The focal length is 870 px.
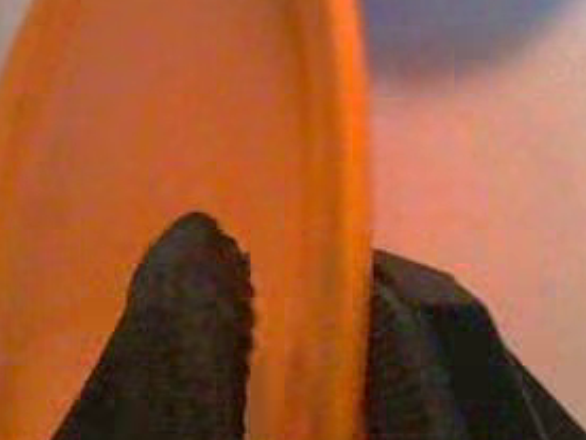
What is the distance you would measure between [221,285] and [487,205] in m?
0.05

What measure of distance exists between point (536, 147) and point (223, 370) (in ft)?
0.20

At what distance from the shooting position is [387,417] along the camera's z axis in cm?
8.2

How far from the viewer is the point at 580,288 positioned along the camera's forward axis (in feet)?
0.35

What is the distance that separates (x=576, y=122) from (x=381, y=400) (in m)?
0.05

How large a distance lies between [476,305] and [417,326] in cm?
1.0

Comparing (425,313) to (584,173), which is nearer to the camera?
(425,313)

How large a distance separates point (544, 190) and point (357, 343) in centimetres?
4.0

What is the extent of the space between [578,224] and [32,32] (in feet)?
0.60

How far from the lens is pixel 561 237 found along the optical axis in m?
0.11

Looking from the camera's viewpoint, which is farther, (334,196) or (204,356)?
(334,196)

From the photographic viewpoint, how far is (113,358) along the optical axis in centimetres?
7.5

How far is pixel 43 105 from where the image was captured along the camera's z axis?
0.789 ft

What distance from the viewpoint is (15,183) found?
25.1cm

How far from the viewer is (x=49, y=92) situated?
0.24 meters

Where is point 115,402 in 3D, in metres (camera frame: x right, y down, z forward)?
(-0.015, 0.015, 0.070)

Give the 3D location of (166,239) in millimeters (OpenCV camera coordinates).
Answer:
(-14, 2, 92)

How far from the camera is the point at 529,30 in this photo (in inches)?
4.81

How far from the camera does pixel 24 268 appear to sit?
241 millimetres

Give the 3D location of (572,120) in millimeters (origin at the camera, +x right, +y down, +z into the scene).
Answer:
(36, -13, 114)
